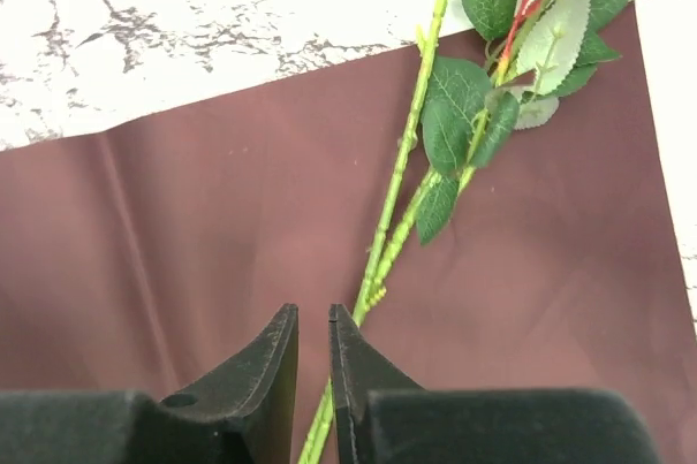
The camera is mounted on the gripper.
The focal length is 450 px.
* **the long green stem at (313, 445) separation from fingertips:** 118mm
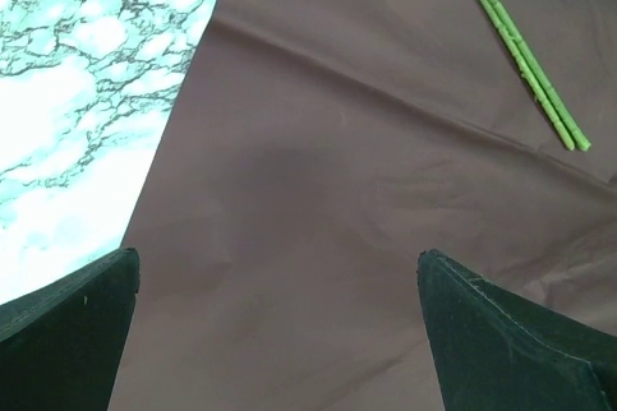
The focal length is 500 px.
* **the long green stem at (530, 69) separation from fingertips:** 268mm
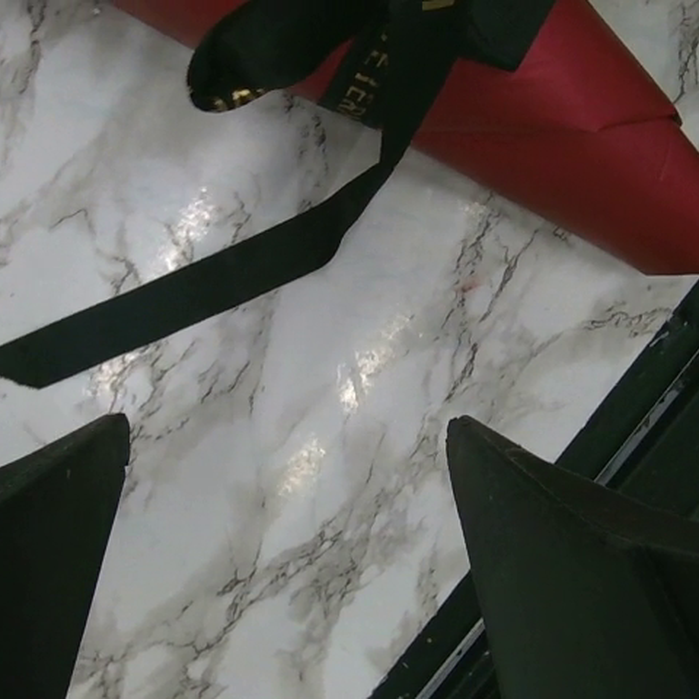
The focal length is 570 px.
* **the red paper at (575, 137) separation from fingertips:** 140mm
